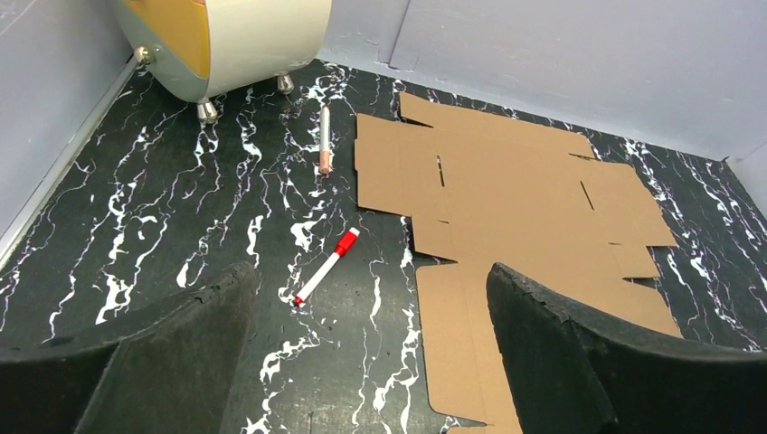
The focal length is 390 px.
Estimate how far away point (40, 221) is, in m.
0.377
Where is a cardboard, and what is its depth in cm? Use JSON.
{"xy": [504, 190], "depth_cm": 57.9}
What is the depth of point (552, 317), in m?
0.095
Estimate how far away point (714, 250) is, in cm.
63.4
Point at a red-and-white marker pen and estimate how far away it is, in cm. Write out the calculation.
Pixel: (350, 237)
Edges: (295, 306), (356, 229)
Size in pixels = √((356 − 295)² + (306 − 229)²) = 98 px
True size ≈ 11.2 cm
Distance = focal length × true size / size in pixels = 390 × 11.2 / 98 = 44.6 cm
